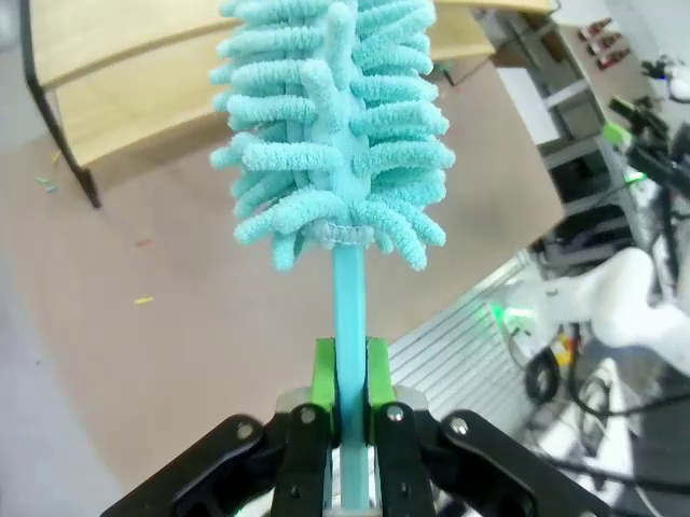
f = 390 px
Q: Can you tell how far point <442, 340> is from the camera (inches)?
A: 36.3 inches from the camera.
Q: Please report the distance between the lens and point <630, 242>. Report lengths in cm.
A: Around 160.1 centimeters.
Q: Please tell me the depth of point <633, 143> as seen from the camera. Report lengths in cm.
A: Point <633, 143> sits about 36.6 centimeters away.
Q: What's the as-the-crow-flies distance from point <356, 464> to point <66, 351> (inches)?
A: Looks like 22.2 inches.
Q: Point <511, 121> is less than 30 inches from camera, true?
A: no
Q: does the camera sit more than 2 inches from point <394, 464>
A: yes
